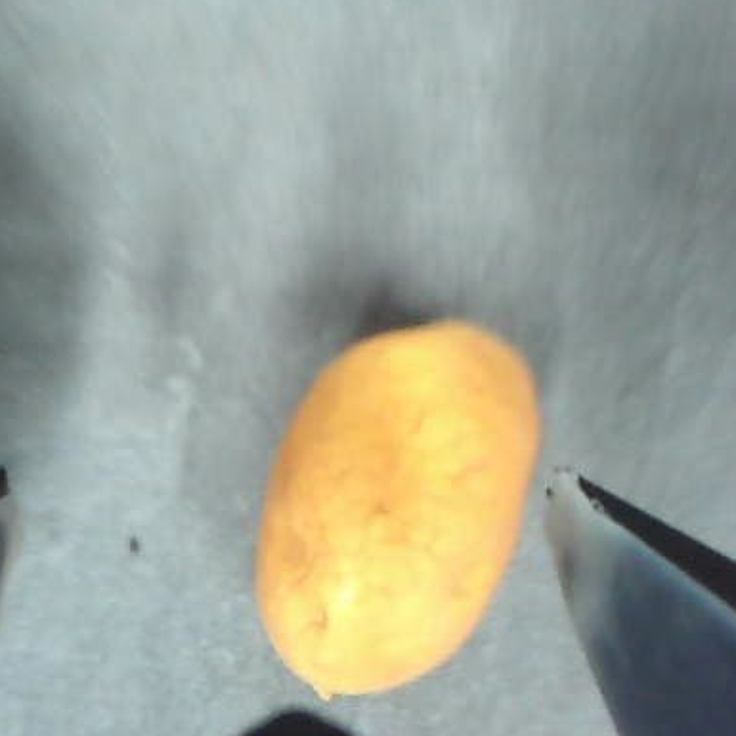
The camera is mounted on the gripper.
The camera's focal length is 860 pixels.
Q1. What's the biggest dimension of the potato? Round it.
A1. 9 centimetres.

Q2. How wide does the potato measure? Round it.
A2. 6 centimetres.

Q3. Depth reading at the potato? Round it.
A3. 18 centimetres.

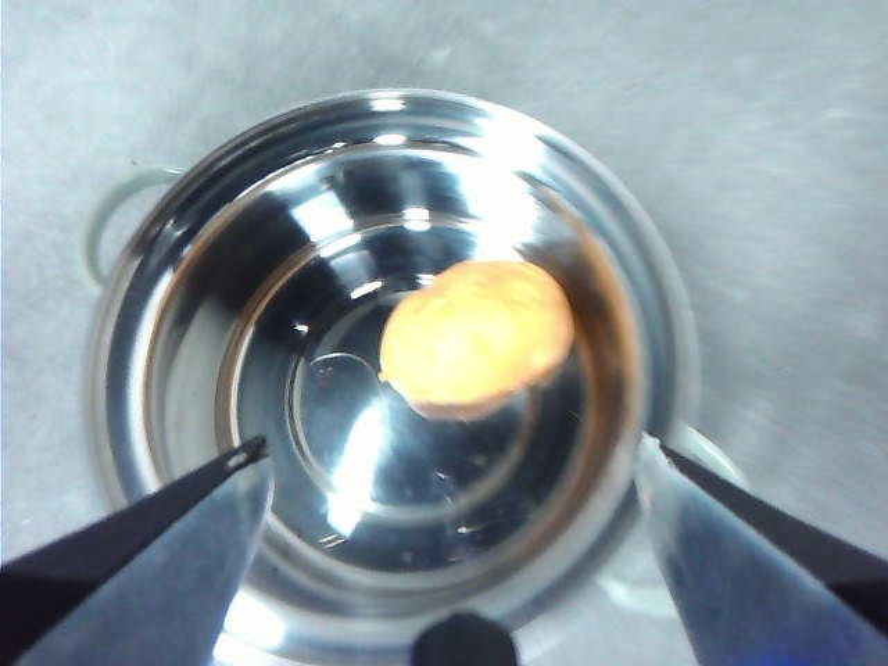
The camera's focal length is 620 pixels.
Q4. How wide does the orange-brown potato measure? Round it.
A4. 9 centimetres.

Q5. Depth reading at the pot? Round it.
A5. 26 centimetres.

